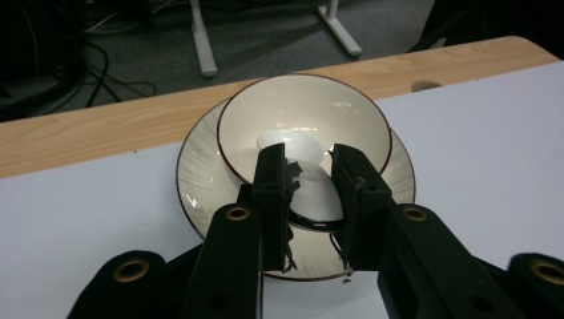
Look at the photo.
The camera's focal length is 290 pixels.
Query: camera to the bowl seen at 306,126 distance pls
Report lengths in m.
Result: Approx. 0.236 metres.
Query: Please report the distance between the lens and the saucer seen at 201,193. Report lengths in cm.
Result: Approx. 21.4 centimetres.
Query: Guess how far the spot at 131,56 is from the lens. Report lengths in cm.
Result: Approx. 142.5 centimetres.
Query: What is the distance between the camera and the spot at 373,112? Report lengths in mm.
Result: Approx. 206 millimetres.
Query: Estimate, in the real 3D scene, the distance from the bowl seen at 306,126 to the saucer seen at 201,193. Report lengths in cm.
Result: Approx. 9.8 centimetres.
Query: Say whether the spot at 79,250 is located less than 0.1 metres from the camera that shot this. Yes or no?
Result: No.
